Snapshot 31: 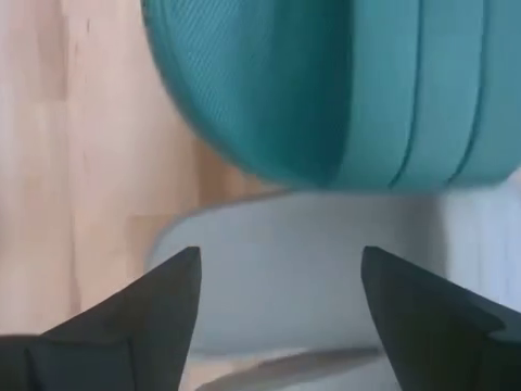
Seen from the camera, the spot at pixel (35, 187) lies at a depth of 30 centimetres.
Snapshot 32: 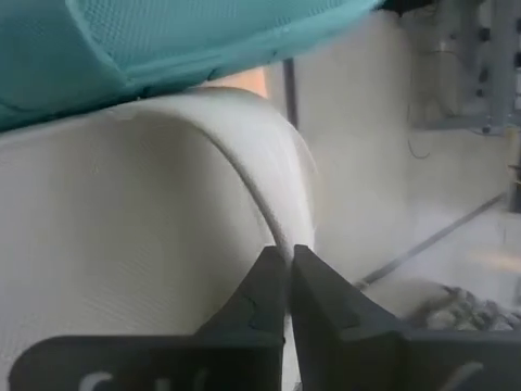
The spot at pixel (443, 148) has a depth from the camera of 273 centimetres.
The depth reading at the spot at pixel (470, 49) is 250 centimetres.
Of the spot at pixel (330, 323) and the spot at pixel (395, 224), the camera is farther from the spot at pixel (395, 224).
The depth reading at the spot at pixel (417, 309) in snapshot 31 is 8 centimetres.
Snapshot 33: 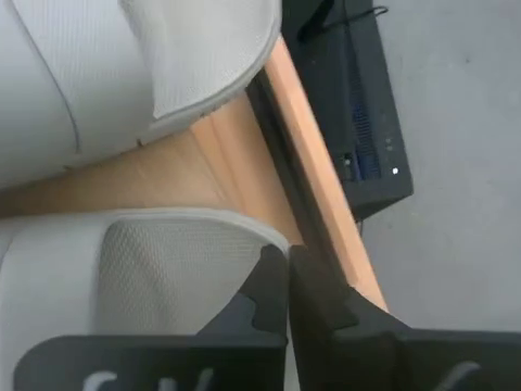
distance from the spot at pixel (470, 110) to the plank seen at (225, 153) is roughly 103 centimetres
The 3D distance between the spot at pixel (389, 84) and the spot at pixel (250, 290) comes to 66 centimetres.
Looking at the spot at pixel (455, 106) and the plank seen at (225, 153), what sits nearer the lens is the plank seen at (225, 153).
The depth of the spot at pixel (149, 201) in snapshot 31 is 32 centimetres.
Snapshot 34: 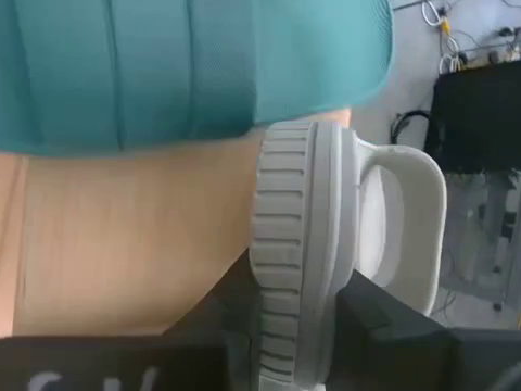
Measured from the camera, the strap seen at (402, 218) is 17 centimetres away.
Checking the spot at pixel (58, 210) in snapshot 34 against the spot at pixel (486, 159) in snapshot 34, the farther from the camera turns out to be the spot at pixel (486, 159) in snapshot 34.
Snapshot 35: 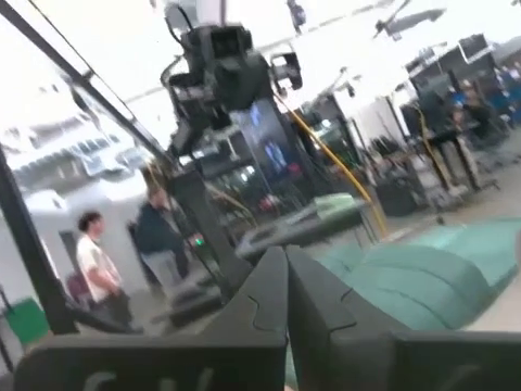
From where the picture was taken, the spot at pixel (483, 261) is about 29 centimetres away.
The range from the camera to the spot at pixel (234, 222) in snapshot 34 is 14 centimetres.
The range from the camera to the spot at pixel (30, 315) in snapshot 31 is 30 centimetres.
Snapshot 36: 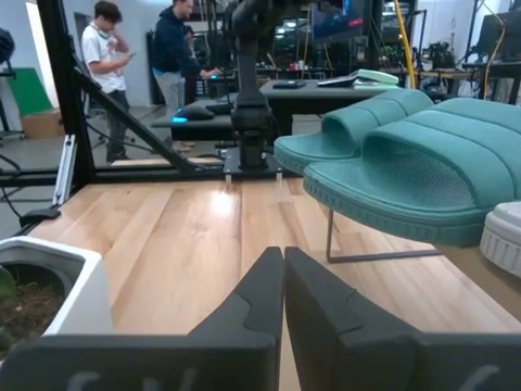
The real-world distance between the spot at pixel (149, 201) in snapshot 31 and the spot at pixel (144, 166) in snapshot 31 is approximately 3 centimetres.
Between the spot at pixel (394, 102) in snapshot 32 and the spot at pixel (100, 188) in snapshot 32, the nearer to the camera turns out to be the spot at pixel (100, 188) in snapshot 32.
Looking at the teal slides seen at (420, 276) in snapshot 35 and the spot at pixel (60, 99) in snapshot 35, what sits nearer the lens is the teal slides seen at (420, 276) in snapshot 35.
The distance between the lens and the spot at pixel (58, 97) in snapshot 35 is 430 centimetres.
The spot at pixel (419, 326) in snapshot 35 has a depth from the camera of 21 centimetres.
